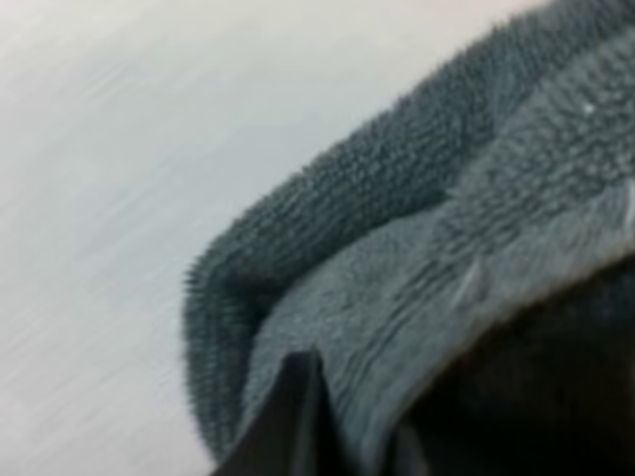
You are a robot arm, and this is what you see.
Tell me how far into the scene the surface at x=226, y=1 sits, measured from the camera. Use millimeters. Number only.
446
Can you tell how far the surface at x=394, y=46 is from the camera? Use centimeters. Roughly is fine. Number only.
42
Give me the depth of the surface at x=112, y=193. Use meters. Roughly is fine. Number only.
0.37
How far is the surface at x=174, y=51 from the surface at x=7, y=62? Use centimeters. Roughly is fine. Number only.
10
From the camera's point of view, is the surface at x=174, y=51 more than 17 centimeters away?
yes
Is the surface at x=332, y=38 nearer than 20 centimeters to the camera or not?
no
